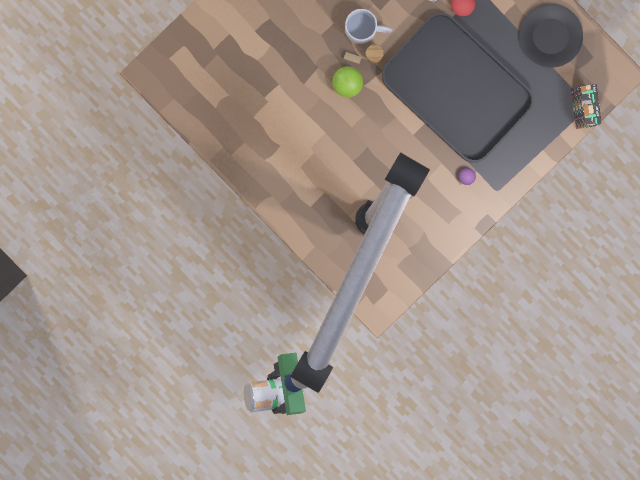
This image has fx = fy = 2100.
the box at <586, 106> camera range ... 4.71 m
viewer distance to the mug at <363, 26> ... 4.87 m
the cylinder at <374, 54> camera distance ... 4.81 m
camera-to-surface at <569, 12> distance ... 4.86 m
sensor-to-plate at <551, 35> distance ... 4.87 m
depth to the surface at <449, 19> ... 4.87 m
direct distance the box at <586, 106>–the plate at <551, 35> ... 0.25 m
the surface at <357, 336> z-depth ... 5.52 m
